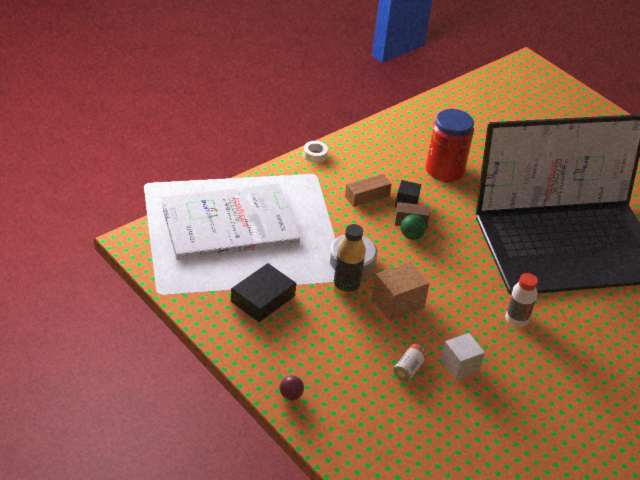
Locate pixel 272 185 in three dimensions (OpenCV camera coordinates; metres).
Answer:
(-0.091, -0.105, 2.199)

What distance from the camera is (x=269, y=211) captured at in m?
2.142

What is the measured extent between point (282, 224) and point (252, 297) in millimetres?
218

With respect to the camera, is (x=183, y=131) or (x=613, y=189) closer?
(x=613, y=189)

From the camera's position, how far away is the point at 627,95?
150.65 inches

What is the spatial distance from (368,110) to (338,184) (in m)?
1.435

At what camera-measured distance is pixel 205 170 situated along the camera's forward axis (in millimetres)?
3353

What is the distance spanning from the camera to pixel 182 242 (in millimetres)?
2061

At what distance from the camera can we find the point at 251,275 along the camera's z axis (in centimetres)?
198.6

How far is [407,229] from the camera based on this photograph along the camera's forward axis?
2113mm

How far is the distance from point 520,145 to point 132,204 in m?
1.415

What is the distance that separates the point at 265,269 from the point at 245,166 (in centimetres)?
141.4

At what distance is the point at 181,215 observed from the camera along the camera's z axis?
211.4cm

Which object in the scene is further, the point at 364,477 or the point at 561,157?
the point at 561,157

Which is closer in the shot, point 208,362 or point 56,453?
point 208,362

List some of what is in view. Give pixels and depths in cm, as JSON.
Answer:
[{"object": "block", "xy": [411, 210], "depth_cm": 214.9}]

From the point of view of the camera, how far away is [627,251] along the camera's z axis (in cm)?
215.1

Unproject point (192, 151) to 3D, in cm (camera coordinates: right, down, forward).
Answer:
(-38.1, -26.5, 341.2)
